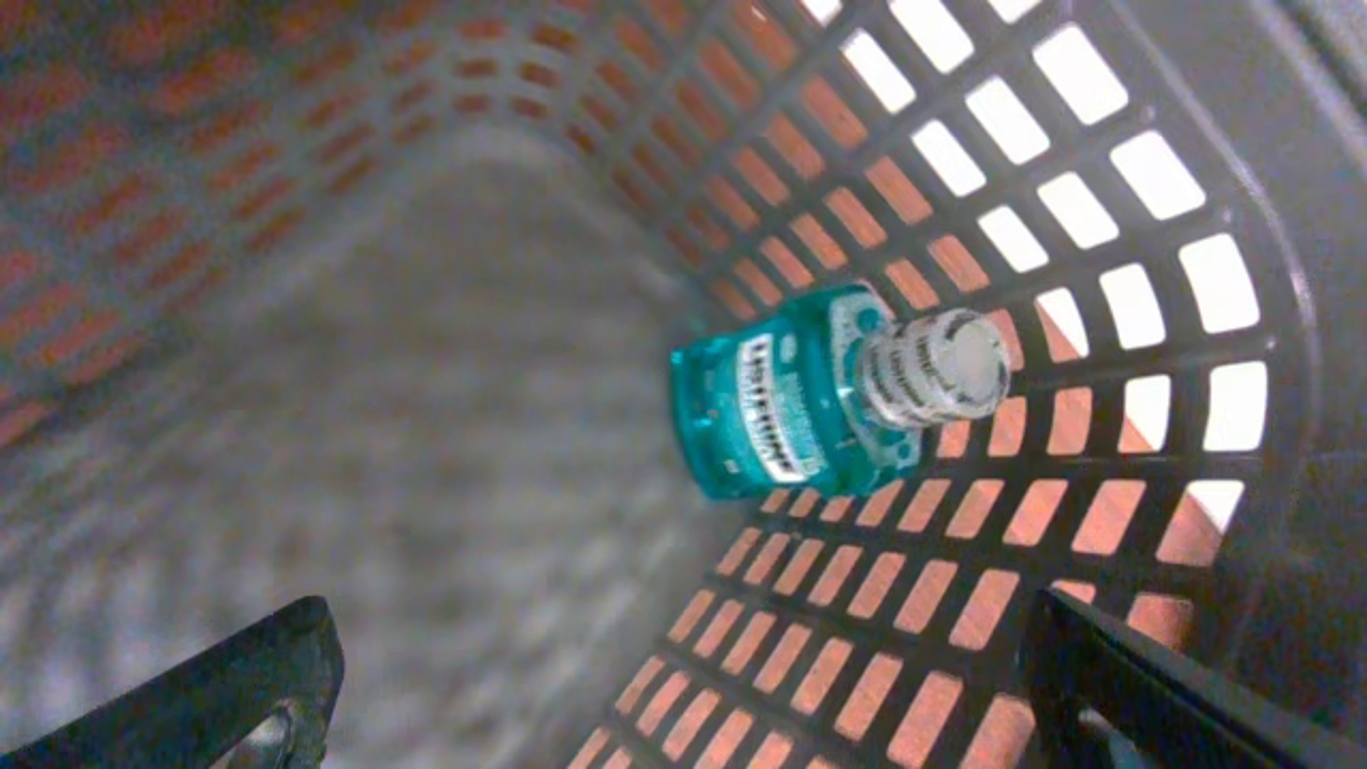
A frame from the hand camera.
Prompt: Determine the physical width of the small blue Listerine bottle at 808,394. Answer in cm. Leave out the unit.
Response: 6.9

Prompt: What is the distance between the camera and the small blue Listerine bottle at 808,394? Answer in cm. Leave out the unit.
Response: 23.4

